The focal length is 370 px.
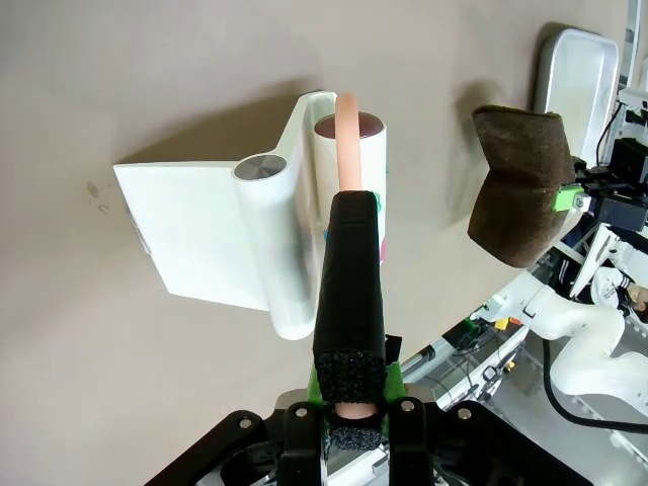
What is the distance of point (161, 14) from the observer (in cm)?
15.3

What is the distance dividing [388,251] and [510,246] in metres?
0.126

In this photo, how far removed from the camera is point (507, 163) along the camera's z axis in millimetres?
301

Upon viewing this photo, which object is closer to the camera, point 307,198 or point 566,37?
point 307,198

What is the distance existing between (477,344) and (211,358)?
0.992 meters

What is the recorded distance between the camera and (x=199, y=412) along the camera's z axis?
1.124 ft

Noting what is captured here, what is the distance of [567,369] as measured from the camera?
25.33 inches

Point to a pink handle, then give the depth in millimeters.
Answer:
(346, 142), 175 millimeters

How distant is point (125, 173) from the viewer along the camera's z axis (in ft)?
0.598

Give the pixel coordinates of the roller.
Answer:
[370, 167]

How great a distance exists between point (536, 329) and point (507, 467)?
841 mm

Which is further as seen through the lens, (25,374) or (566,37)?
(566,37)

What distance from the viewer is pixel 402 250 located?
0.381m

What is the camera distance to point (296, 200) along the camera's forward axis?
161 mm

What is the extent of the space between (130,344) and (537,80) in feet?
1.646

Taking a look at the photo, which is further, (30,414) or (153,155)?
(30,414)

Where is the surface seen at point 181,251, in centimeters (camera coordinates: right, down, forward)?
(-8.7, 0.2, 21.1)

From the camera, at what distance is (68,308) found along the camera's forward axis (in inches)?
8.17

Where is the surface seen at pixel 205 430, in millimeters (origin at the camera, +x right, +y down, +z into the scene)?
(-135, 205, 365)

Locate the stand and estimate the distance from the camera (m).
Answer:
[204,233], 0.195 m
